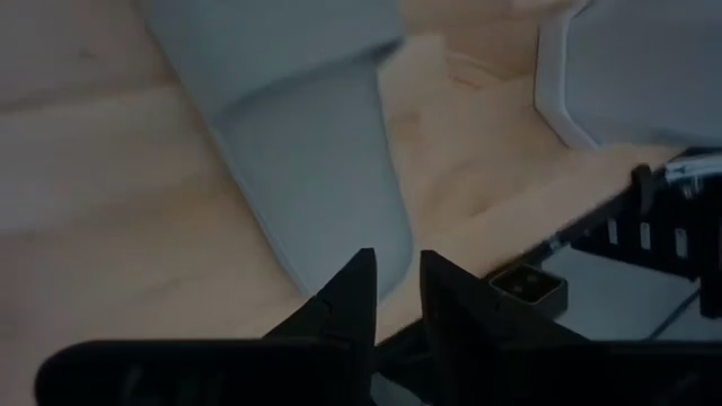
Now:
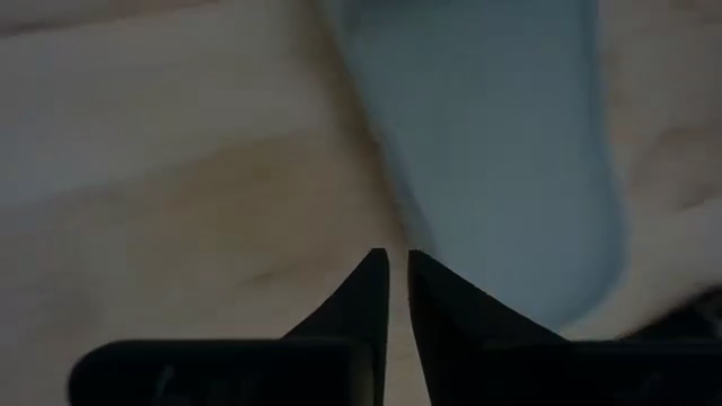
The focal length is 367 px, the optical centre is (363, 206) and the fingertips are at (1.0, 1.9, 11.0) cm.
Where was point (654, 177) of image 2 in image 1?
[447, 196]
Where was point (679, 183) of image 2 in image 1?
[465, 199]
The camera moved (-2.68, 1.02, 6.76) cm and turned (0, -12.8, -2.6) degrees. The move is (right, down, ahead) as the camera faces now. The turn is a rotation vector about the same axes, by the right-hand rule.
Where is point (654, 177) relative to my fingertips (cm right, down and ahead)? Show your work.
In image 1: (447, 196)
Lens distortion: small
Without the rotation = (447, 196) rotated by (0, 12.8, 2.6) degrees = (540, 201)
Parallax in x = 540 - 654 = -114 px
Pixels from centre = 540 - 363 = 177 px
Depth = (focal length * move right - pixels from centre * move ahead) / parallax = (367 * (-2.68) - 177 * 6.76) / (-114) = (-983.56 - 1196.52) / (-114) = -2180.08 / (-114) = 19.1 cm
Right of the camera ~ 15.4 cm
Down from the camera ~ -1.5 cm
Offset = (right, down, depth) - fingertips = (15.4, -1.5, 19.1) - (1.0, 1.9, 11.0) = (14.4, -3.4, 8.1) cm
Would the fingertips close on that exact spot? no
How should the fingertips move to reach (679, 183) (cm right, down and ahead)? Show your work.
In image 1: (465, 199)
Lens distortion: small
Without the rotation = (465, 199) rotated by (0, 12.8, 2.6) degrees = (561, 205)
Parallax in x = 561 - 679 = -118 px
Pixels from centre = 561 - 363 = 198 px
Depth = (focal length * move right - pixels from centre * move ahead) / parallax = (367 * (-2.68) - 198 * 6.76) / (-118) = (-983.56 - 1338.48) / (-118) = -2322.04 / (-118) = 19.7 cm
Right of the camera ~ 17.2 cm
Down from the camera ~ -1.3 cm
Offset = (right, down, depth) - fingertips = (17.2, -1.3, 19.7) - (1.0, 1.9, 11.0) = (16.2, -3.2, 8.7) cm
Would the fingertips close on that exact spot? no
